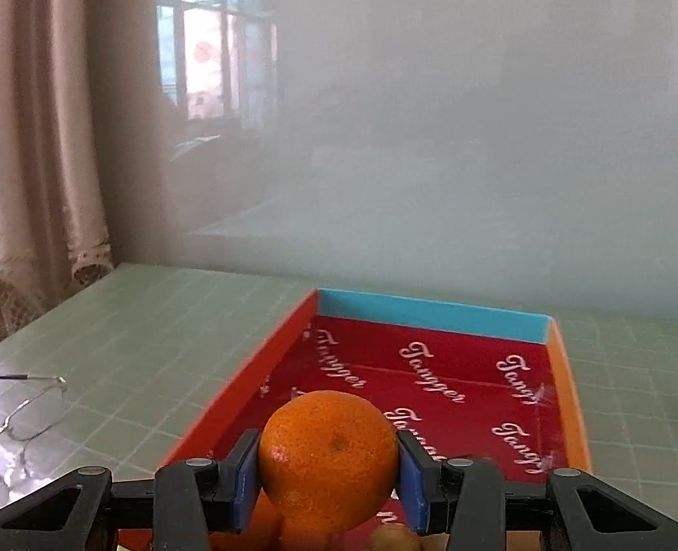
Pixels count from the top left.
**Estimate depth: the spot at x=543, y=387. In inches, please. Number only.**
11.9

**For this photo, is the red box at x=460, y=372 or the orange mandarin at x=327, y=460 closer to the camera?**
orange mandarin

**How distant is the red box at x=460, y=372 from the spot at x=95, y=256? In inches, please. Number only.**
19.8

